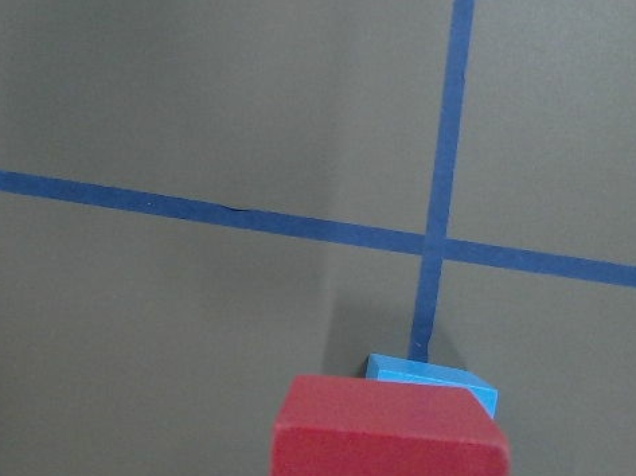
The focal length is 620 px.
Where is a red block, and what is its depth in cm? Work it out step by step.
Pixel: (389, 469)
Edge pixels: (271, 466), (508, 475)
Span in pixels = √((508 − 271)² + (475 − 466)²) = 237 px
Actual span ≈ 5.0 cm
Depth = focal length × actual span ÷ span in pixels = 620 × 5.0 ÷ 237 = 13.1 cm
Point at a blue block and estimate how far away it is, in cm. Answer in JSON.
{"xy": [386, 369], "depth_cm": 26.0}
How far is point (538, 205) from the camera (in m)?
0.29
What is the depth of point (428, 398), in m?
0.16
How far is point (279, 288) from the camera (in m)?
0.29
